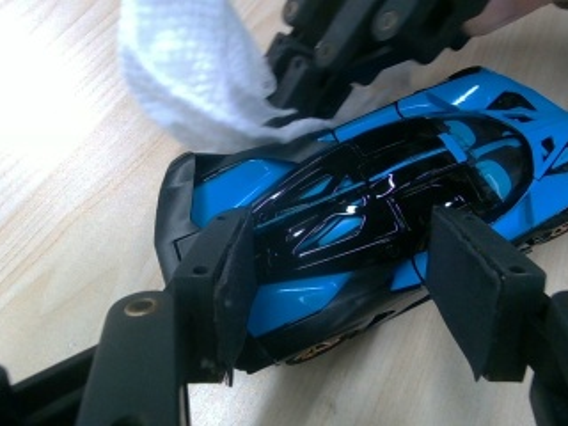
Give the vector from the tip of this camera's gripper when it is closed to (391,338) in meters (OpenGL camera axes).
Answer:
(0.019, -0.033, -0.009)

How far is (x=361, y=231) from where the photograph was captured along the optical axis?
0.094m

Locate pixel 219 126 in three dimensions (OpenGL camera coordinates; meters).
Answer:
(-0.020, 0.027, -0.120)

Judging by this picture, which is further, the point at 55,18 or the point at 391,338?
the point at 55,18

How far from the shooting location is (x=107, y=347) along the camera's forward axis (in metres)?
0.057

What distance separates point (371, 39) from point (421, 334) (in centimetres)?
9.2

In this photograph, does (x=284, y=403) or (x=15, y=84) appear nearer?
(x=284, y=403)

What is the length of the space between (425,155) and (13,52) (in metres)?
0.218

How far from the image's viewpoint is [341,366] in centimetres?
11.9

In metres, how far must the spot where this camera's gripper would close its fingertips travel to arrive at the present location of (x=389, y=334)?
0.038

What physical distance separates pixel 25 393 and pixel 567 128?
0.496ft

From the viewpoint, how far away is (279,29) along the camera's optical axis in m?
0.198

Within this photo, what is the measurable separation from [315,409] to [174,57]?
112mm

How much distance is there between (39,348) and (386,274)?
11.6 centimetres

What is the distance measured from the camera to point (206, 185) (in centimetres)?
10.5

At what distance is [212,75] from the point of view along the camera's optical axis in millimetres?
116

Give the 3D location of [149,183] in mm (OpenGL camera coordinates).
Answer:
(-54, 12, -159)

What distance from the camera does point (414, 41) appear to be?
0.100m

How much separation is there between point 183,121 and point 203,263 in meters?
0.064

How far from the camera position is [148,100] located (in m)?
0.123

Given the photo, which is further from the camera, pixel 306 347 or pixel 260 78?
pixel 260 78

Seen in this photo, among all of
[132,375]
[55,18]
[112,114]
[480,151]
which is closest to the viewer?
[132,375]

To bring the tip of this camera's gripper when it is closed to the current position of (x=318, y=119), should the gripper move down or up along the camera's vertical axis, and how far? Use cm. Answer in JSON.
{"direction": "up", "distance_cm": 3.9}

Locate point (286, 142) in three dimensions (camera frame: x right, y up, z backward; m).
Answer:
(0.001, 0.023, -0.126)

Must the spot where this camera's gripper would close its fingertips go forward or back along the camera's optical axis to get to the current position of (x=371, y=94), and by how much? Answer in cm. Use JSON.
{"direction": "forward", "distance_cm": 5.5}

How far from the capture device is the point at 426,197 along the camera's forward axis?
96mm

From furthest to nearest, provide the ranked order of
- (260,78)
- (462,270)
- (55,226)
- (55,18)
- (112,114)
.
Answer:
(55,18) > (112,114) > (55,226) > (260,78) > (462,270)
